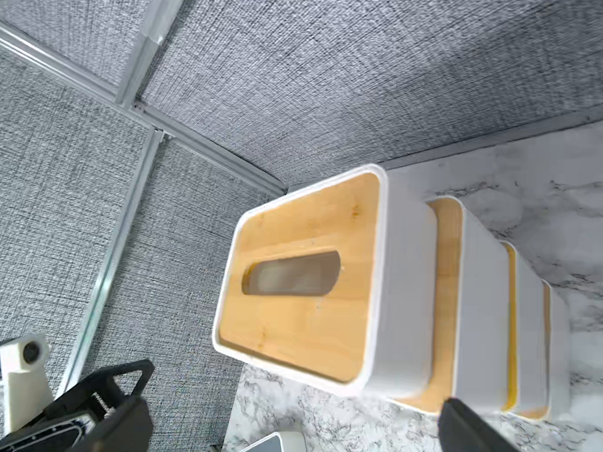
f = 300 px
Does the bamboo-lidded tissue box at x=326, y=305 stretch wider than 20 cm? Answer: no
